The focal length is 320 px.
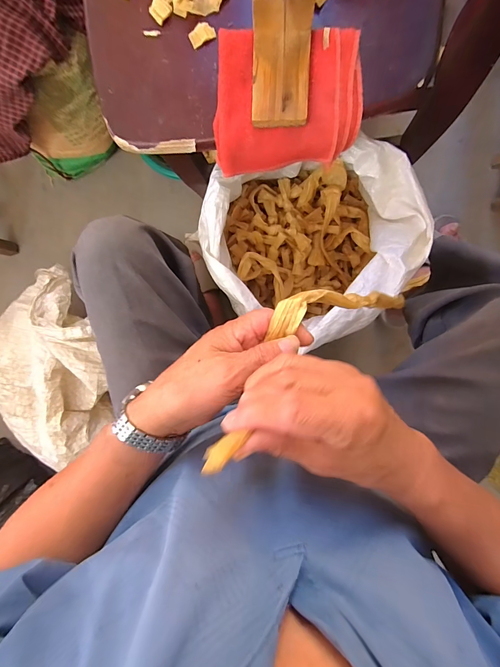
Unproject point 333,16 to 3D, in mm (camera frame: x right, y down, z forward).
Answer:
(91, -344, 348)

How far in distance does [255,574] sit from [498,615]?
7.22 inches

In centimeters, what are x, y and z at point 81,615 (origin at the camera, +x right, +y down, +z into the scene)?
(-9.6, 16.1, 18.2)

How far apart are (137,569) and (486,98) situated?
39.22 inches

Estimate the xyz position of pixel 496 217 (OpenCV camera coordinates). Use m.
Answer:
(0.560, -0.264, 0.727)

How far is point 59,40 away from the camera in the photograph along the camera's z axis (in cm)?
48.8

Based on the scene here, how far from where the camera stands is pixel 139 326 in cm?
39.3

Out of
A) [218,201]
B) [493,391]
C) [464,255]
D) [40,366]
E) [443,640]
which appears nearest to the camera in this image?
[443,640]

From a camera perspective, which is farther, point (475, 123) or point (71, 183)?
point (71, 183)

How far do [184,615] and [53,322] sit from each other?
528 mm

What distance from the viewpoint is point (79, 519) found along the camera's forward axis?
0.261m

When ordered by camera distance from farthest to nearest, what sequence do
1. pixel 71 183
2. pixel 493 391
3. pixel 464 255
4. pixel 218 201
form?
pixel 71 183 → pixel 464 255 → pixel 218 201 → pixel 493 391

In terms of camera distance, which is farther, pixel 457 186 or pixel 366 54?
pixel 457 186

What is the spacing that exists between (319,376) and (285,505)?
0.111 metres

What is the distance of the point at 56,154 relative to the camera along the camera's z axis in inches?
29.34

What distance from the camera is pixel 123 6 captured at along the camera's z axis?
14.47 inches

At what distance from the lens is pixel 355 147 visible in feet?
1.424

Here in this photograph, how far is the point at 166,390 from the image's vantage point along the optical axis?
0.251m

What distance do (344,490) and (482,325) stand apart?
23.8 cm

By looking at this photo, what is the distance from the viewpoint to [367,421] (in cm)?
18.4

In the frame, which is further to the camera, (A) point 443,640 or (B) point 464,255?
(B) point 464,255

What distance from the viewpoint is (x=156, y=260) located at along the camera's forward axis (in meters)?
0.411

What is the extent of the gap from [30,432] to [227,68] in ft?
2.426
